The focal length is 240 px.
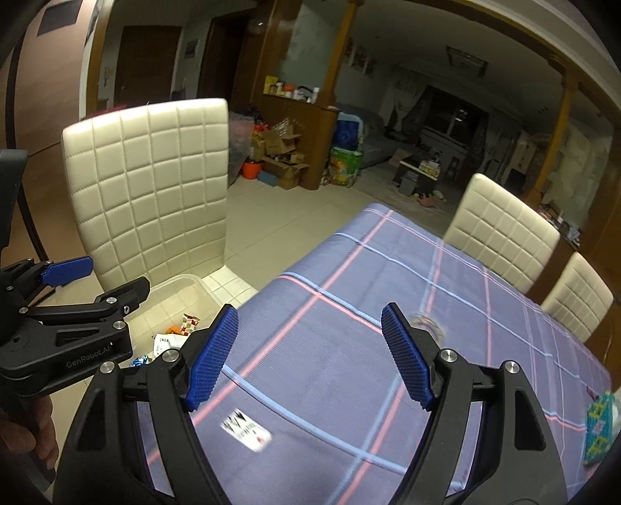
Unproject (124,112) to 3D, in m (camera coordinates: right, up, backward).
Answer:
(-0.356, 0.262, -0.299)

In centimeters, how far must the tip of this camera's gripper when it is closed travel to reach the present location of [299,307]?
18.4

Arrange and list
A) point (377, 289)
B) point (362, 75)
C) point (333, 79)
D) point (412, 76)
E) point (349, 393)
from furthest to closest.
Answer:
point (412, 76)
point (362, 75)
point (333, 79)
point (377, 289)
point (349, 393)

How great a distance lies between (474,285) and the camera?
0.441m

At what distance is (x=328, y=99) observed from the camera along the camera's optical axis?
1913mm

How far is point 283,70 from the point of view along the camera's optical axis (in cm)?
209.8

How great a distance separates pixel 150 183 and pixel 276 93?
7.710 ft

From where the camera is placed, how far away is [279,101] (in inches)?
83.36

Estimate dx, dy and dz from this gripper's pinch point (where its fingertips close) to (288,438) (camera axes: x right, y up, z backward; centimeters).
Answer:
(-2.1, -14.4, -4.5)

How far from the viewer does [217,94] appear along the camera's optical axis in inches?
109.18

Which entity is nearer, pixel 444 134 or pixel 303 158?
pixel 303 158

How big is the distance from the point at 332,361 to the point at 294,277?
14.0 centimetres

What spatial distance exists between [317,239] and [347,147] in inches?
55.69

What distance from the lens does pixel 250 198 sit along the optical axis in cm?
203.9

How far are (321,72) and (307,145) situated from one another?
97.2cm

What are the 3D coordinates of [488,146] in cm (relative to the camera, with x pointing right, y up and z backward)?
(404.0, 231.4, -392.5)

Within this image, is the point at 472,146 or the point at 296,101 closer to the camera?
the point at 296,101

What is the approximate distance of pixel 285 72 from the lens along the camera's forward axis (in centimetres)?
212.2

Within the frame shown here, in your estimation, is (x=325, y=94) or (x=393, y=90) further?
(x=393, y=90)

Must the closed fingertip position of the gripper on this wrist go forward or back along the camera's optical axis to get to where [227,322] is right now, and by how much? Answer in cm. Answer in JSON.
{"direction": "back", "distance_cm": 3.1}

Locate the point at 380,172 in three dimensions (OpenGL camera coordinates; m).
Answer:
(1.125, 1.214, -3.567)

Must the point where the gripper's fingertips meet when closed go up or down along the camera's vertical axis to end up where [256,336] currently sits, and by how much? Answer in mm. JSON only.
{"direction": "down", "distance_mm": 64}

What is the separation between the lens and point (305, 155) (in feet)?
7.374

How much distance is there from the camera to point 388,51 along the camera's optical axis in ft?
11.468

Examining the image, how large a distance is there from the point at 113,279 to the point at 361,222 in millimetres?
585

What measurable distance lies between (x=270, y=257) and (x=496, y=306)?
1307mm

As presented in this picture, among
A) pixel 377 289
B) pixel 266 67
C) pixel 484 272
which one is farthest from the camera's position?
pixel 266 67
